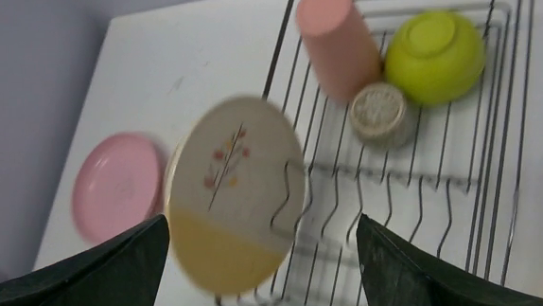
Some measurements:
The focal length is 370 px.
Robot, how far forward along the gripper's axis is the rack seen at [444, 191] from your fingertips? Use cm. -> 17.8 centimetres
How far should I advance the hand so its fingertips are level with the cream-and-pink plate seen at [234, 187]? Use cm. -> 13.8 centimetres
Is the separation between the lime-green bowl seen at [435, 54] and the tool tip below 60 centimetres? -> yes
Can you see if the rack is left of the fingertips? -> no
